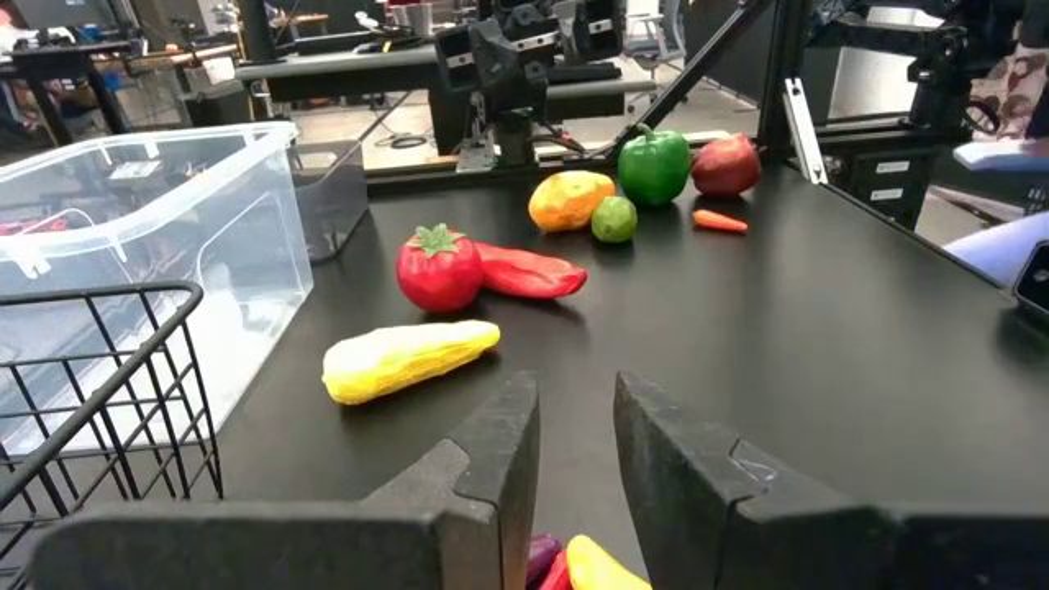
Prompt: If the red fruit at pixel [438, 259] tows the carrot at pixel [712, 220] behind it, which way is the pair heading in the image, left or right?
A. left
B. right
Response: A.

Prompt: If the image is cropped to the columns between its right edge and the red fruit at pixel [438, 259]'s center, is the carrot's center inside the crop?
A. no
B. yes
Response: B.

